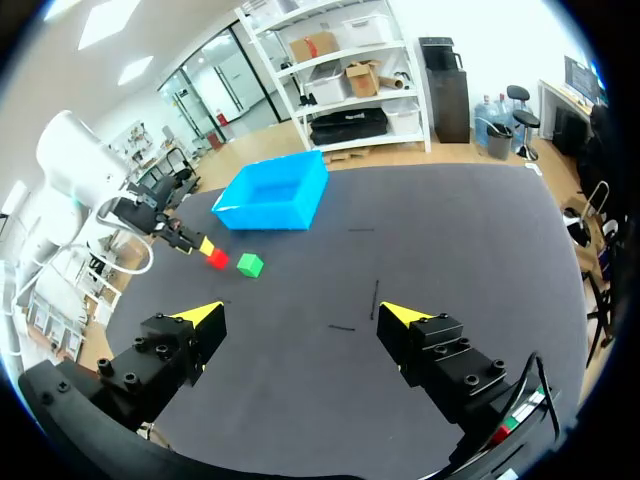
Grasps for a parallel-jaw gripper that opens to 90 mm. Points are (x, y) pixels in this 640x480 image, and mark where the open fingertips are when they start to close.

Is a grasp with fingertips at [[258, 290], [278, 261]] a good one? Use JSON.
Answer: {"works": false, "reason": "misses"}

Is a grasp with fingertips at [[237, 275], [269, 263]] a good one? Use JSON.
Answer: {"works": true}

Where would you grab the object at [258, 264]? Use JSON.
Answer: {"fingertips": [[243, 284], [260, 252]]}

